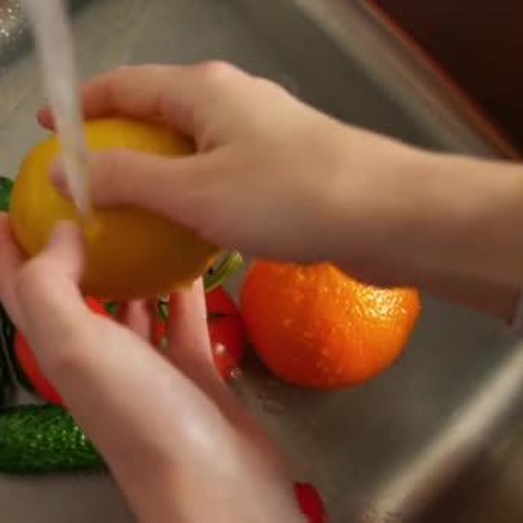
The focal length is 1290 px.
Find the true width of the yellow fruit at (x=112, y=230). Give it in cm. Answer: ~7.2cm
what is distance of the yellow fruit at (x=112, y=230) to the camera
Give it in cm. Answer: ~49.1cm
